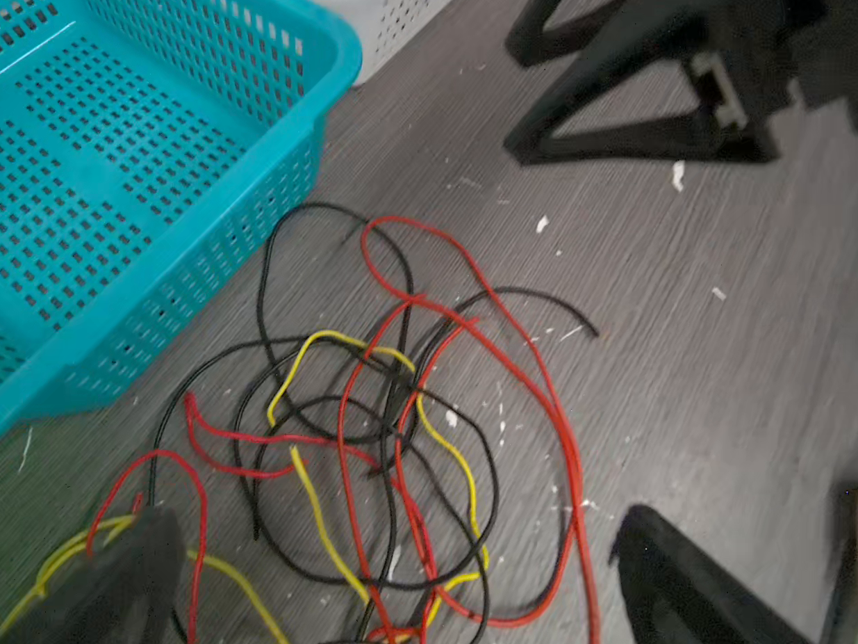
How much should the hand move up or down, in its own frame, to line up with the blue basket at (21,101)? up by 3.5 centimeters
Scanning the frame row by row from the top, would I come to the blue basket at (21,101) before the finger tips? yes
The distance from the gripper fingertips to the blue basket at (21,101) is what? 43.4 centimeters
